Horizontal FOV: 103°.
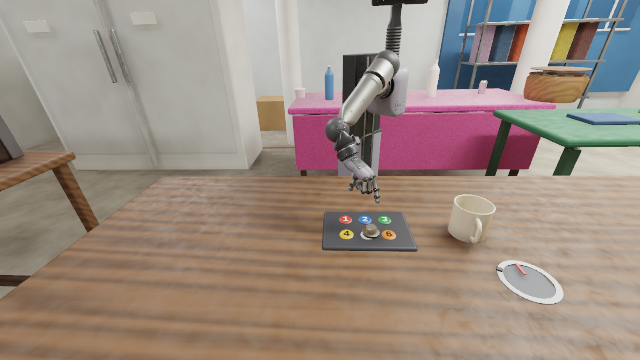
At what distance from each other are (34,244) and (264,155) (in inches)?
86.38

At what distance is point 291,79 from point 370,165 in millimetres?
2255

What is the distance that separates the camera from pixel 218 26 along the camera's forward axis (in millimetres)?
2320

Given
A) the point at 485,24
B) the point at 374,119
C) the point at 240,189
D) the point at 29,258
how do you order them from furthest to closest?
the point at 485,24 → the point at 29,258 → the point at 374,119 → the point at 240,189

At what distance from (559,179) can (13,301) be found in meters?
1.72

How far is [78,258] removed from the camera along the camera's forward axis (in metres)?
0.70

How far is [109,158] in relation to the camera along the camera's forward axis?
9.864 feet

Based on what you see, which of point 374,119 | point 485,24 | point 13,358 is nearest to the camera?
point 13,358

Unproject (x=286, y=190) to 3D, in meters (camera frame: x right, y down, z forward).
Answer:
(-0.130, 0.041, 0.996)

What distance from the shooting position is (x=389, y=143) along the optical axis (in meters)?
2.37

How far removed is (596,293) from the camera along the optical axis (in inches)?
21.92

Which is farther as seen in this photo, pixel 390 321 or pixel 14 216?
pixel 14 216

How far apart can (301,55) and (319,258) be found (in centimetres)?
463.7

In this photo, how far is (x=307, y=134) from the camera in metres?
2.37

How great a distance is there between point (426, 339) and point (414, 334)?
0.071 ft

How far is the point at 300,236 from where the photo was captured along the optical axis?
0.75 metres

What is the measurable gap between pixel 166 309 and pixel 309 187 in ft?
1.96

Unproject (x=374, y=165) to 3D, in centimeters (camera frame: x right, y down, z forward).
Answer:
(33.2, -8.8, 156.0)

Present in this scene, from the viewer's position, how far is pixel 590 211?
2.689 feet

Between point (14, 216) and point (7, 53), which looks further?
point (7, 53)

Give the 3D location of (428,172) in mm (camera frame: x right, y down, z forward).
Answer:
(1192, -82, 2815)

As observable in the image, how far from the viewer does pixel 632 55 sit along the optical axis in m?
4.27

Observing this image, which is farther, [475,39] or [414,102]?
[475,39]
